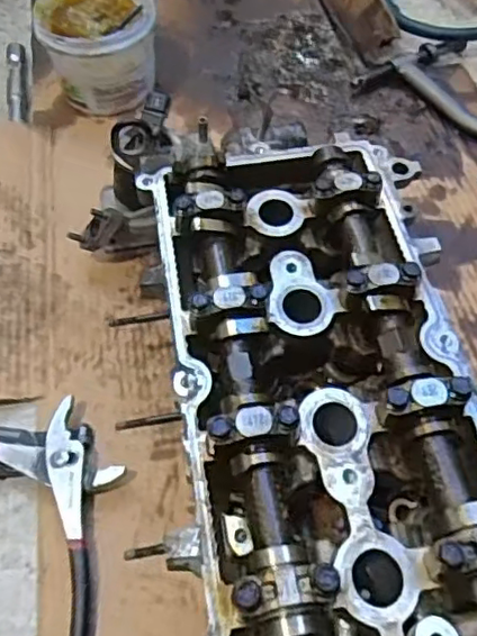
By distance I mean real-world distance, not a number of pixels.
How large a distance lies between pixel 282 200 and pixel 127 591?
0.276 metres

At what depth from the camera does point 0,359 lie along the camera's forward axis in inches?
21.16

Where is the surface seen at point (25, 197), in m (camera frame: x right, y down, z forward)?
(-0.203, -0.116, 0.619)

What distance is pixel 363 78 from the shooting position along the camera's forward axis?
69.6 cm

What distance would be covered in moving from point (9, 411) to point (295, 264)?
0.254 metres

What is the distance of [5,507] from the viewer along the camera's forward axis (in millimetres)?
502

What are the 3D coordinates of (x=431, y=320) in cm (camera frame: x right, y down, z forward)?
(11.9, -0.1, 42.1)

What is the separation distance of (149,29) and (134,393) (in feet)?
1.137

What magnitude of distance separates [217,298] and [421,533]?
164mm

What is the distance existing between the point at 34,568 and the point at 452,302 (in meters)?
0.370

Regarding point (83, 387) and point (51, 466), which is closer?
point (51, 466)

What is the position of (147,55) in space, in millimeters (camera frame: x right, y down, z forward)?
(-93, -267, 639)

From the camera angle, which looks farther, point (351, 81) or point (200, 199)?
point (351, 81)

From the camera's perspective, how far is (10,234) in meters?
0.594

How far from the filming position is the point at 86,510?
0.482 m

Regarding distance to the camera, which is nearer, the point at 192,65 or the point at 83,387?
the point at 83,387

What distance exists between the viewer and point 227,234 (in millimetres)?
435

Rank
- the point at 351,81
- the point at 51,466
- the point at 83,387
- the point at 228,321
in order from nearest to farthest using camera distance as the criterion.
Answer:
the point at 228,321
the point at 51,466
the point at 83,387
the point at 351,81

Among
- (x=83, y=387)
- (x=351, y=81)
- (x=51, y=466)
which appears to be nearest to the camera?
(x=51, y=466)

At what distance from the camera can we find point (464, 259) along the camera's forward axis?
0.584m

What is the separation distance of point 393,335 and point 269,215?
12.1 centimetres

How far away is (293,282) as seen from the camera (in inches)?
17.03

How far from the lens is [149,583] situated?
1.557ft
